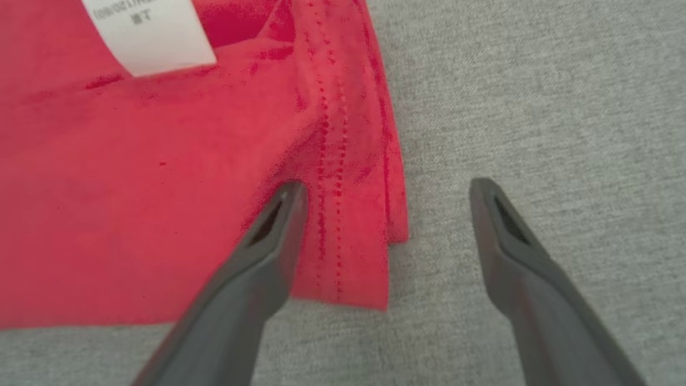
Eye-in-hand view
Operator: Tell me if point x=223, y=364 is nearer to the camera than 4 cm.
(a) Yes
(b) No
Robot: b
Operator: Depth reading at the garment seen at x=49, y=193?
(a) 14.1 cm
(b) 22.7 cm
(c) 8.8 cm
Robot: a
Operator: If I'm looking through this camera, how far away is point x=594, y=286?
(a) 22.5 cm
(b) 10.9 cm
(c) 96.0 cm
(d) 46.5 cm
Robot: b
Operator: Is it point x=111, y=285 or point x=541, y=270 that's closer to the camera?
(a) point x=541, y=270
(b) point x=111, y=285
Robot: a
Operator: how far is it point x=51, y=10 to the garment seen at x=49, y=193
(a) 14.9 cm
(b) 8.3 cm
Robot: b
